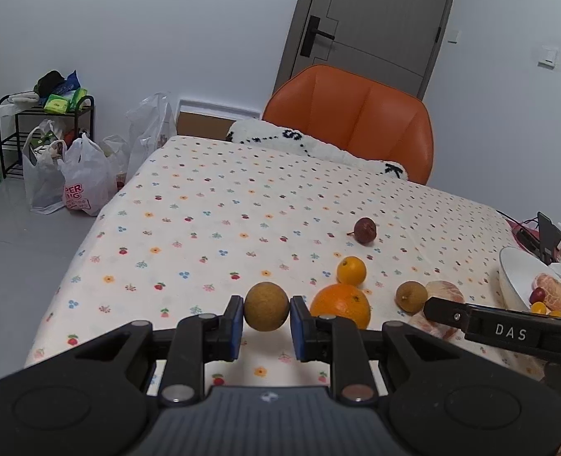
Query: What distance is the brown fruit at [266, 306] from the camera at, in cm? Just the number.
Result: 14.5
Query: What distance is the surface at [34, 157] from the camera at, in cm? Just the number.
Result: 108.3
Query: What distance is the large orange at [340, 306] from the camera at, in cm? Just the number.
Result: 17.9
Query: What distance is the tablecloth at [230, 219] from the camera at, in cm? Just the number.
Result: 28.4
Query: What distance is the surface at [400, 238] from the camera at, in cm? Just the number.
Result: 34.2
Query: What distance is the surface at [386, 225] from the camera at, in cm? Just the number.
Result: 35.9
